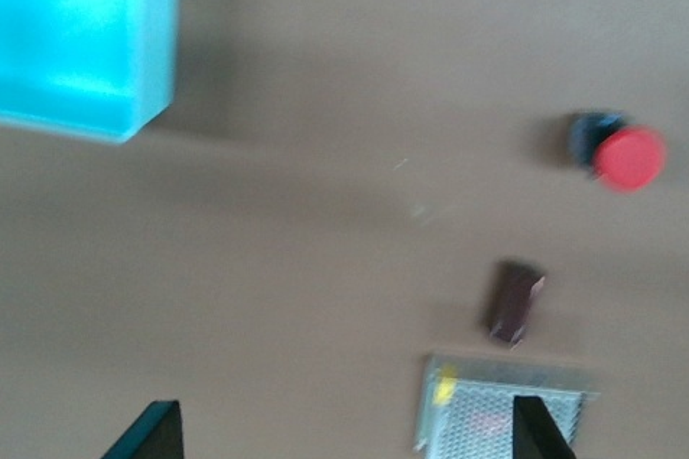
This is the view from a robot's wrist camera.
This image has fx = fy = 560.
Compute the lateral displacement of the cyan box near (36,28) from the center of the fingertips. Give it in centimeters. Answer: 23.8 centimeters to the left
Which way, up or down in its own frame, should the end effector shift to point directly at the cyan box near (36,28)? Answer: up
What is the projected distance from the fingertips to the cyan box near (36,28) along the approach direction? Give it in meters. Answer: 0.244 meters
